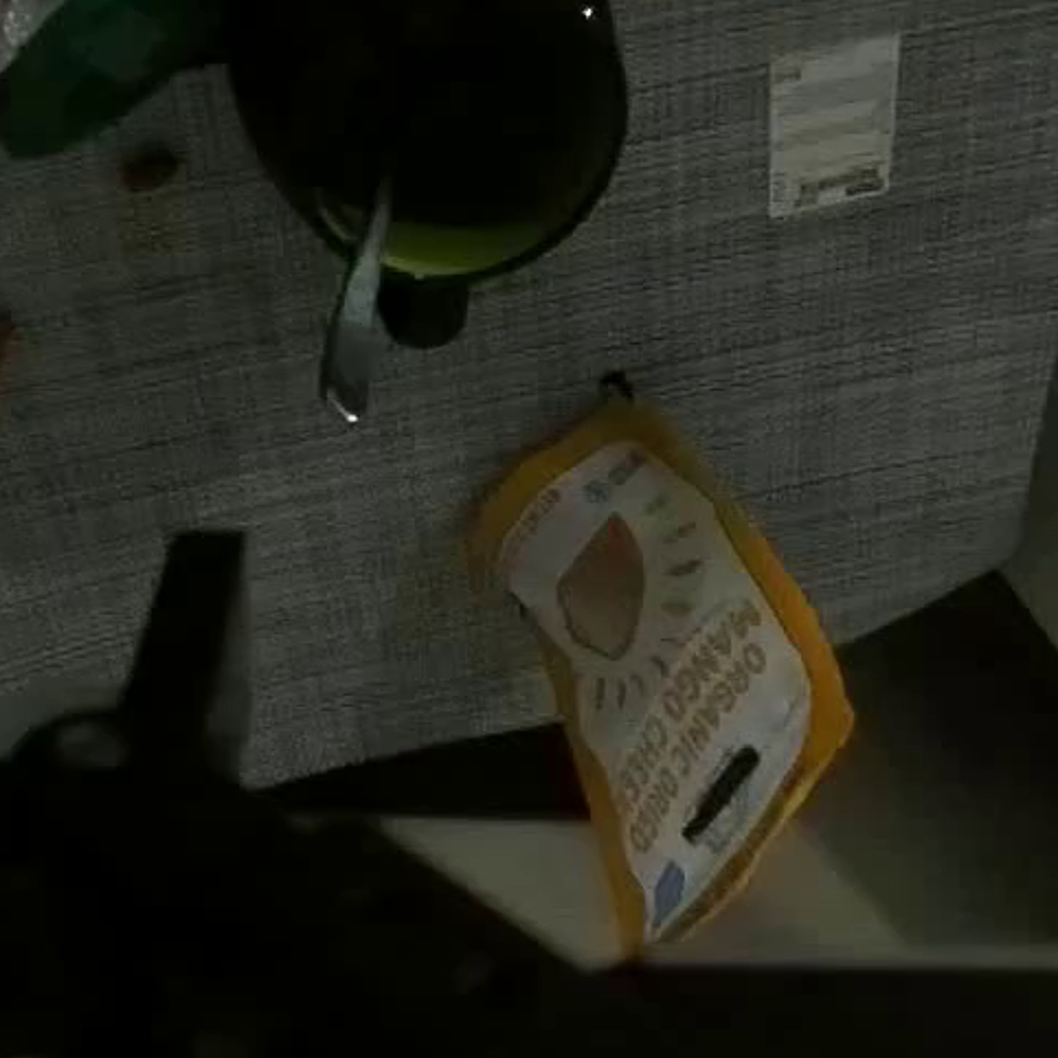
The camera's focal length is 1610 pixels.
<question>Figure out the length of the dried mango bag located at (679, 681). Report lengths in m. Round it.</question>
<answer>0.17 m</answer>
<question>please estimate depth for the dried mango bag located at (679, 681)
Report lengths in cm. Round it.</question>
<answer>53 cm</answer>
